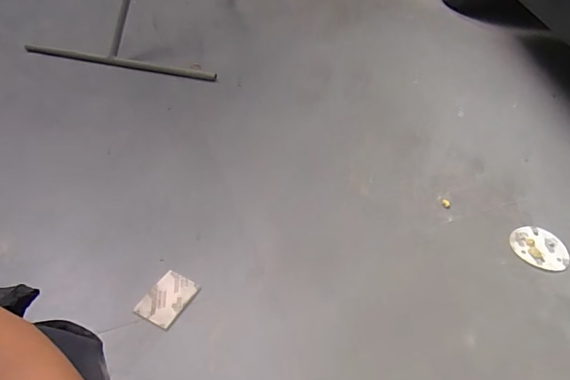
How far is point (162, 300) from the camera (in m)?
0.767
